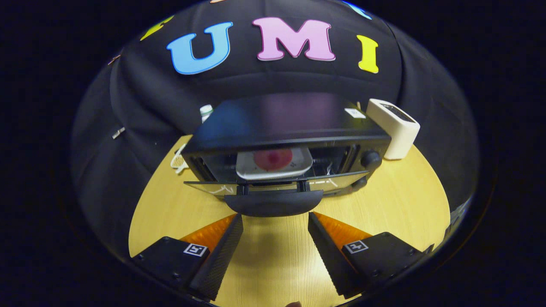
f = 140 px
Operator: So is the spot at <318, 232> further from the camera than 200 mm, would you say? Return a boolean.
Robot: false
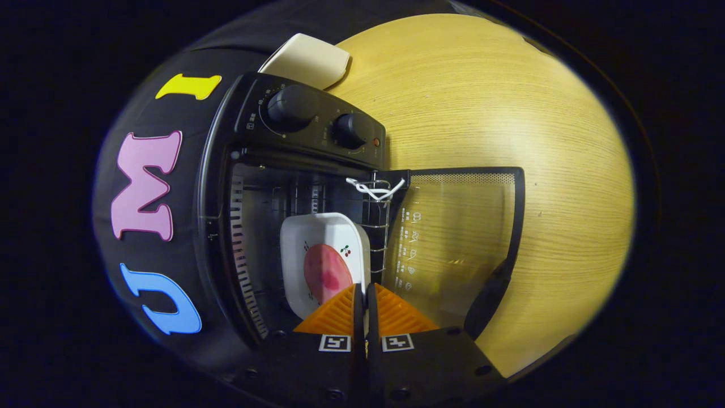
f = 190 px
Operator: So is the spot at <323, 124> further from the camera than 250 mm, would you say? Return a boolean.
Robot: false
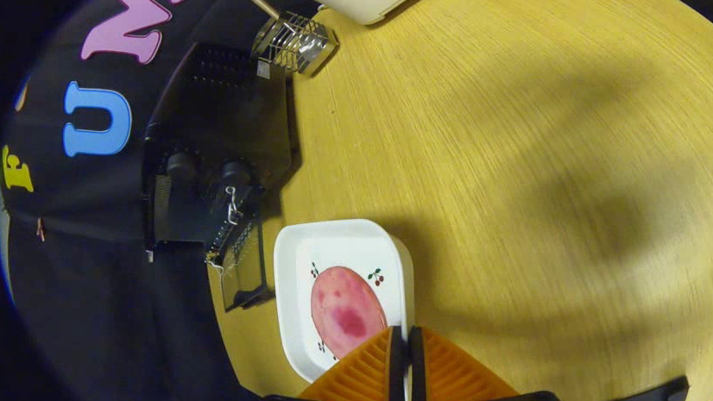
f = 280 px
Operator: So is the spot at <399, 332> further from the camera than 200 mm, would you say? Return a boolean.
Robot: false
